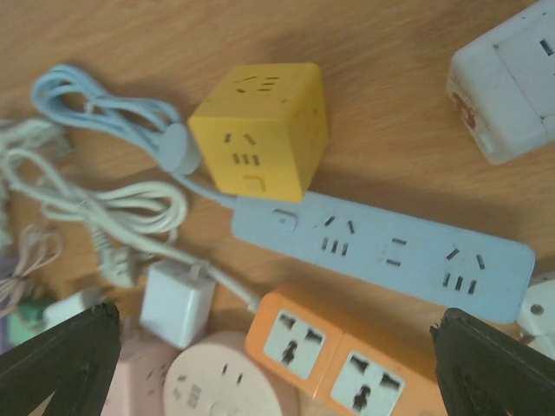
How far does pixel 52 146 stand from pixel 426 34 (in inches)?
13.04

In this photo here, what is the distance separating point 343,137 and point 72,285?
0.301m

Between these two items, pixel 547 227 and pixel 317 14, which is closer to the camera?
pixel 547 227

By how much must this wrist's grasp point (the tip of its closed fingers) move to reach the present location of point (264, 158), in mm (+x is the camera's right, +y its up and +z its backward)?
(-7, 60, -91)

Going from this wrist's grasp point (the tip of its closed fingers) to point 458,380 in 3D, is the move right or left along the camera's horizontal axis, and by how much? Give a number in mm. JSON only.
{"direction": "right", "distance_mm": 45}

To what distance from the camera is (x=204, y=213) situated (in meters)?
0.277

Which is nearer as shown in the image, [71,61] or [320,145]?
[320,145]

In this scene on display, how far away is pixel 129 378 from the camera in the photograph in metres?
0.236

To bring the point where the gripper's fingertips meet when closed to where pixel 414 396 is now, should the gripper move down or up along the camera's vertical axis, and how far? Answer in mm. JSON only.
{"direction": "down", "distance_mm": 72}

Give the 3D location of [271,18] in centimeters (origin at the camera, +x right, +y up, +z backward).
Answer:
(-0.2, 14.0, -25.3)

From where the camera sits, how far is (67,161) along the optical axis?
1.122ft

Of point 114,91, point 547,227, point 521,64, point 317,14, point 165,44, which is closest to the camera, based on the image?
point 521,64

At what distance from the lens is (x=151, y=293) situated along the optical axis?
262 mm

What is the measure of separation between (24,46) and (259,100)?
0.347 metres

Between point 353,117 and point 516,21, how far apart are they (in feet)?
0.330

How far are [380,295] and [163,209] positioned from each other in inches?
7.17

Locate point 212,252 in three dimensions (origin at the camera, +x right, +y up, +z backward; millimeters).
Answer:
(-50, -38, -274)

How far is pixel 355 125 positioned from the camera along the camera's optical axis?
22.9cm

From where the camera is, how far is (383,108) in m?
0.222

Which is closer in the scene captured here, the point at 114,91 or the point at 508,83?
the point at 508,83

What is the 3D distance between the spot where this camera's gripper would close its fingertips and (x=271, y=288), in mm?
161

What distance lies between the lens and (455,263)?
182 mm

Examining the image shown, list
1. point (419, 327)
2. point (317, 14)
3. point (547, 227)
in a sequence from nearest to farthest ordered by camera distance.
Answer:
1. point (547, 227)
2. point (419, 327)
3. point (317, 14)

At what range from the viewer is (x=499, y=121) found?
149mm

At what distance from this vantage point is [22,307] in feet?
1.083

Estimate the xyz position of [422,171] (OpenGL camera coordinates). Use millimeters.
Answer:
(93, 22, -213)

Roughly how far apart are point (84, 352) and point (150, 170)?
0.787 feet
